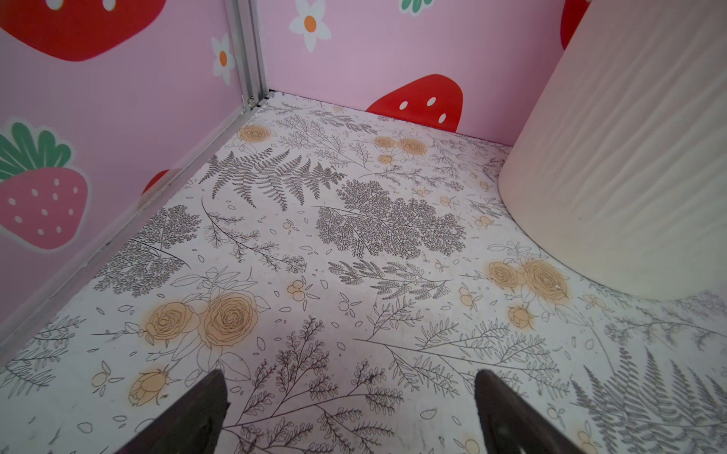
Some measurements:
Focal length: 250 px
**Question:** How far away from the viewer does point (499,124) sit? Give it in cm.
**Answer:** 41.4 centimetres

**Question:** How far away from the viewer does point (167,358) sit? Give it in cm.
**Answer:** 16.7 centimetres

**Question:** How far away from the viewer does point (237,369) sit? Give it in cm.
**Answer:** 16.8 centimetres

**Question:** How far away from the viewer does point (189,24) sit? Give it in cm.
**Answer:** 30.4 centimetres

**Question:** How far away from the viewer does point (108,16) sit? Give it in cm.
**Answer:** 22.2 centimetres

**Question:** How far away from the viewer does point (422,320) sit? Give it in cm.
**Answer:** 20.3 centimetres

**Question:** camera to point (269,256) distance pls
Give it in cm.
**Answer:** 22.3 centimetres

